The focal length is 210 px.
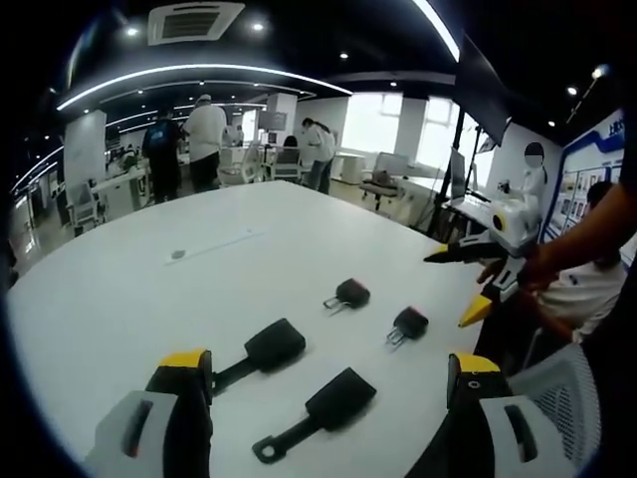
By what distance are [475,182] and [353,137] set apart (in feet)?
14.513

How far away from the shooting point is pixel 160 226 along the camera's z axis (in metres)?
0.559

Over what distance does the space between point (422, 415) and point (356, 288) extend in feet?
0.795

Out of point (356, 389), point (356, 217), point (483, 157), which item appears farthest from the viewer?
point (483, 157)

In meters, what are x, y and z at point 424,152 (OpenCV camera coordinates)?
(2.089, -2.207, 3.809)

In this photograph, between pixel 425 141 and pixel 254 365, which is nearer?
pixel 254 365

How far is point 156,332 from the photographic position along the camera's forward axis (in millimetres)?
244

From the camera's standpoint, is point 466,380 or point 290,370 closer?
point 466,380

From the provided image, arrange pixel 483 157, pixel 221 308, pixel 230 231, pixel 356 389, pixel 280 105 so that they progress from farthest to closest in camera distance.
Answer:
pixel 280 105, pixel 483 157, pixel 230 231, pixel 221 308, pixel 356 389

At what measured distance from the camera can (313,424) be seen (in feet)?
0.602

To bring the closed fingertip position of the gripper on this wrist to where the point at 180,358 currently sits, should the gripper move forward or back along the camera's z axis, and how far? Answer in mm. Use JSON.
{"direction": "back", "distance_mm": 37}

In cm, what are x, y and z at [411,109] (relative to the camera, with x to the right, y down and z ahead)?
(187.7, -326.9, 359.9)

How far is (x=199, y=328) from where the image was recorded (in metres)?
0.277

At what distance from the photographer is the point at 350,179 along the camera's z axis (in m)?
4.515

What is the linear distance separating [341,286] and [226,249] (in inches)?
12.04

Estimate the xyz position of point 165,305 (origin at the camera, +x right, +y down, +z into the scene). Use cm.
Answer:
(-29.9, 9.2, 29.6)

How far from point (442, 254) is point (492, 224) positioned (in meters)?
0.096

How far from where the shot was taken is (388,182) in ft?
8.741

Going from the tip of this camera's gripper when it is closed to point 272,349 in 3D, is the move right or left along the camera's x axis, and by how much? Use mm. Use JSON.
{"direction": "left", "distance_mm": 75}

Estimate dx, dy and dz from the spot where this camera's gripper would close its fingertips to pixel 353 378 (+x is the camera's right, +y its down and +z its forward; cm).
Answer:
(2.7, 8.6, 10.0)

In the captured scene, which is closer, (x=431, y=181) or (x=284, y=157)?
(x=431, y=181)

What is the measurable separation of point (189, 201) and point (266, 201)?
1.223 feet

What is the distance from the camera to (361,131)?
186.67 inches

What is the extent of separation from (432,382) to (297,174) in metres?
3.394

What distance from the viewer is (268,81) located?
3.967 metres

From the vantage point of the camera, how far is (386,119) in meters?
4.131

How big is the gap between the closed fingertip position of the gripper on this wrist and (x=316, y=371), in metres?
0.167
